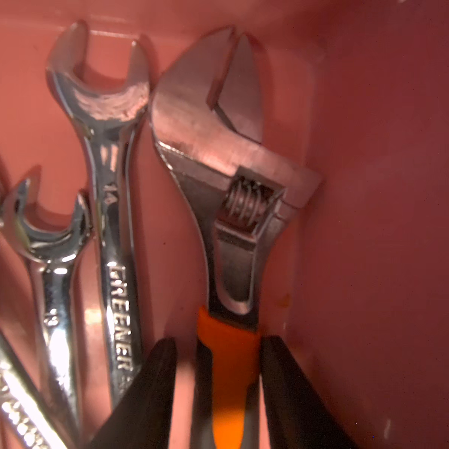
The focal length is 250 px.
- How big is the sideways gap from the hand to the adjustable wrench located at (240, 163), and which way?
- Right 0.9cm
- Tell me the distance between the camera and the adjustable wrench located at (240, 163).
[A] 5.4cm [B] 8.1cm [C] 12.4cm [D] 3.5cm
- B
